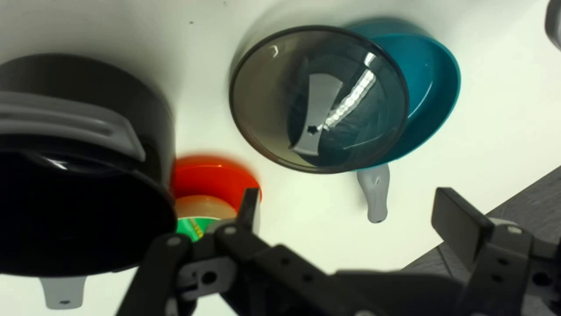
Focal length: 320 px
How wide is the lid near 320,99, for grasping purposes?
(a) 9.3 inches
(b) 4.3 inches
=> (b) 4.3 inches
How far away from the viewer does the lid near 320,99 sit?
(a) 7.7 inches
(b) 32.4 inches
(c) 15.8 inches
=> (a) 7.7 inches
